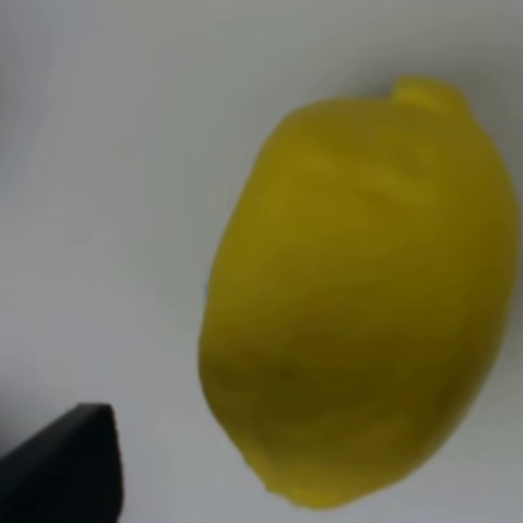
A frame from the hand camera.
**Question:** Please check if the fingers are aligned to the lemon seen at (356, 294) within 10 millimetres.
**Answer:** no

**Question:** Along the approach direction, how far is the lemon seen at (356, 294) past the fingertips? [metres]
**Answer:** In the gripper's forward direction, the gap from the tips to the lemon seen at (356, 294) measures 0.006 metres.

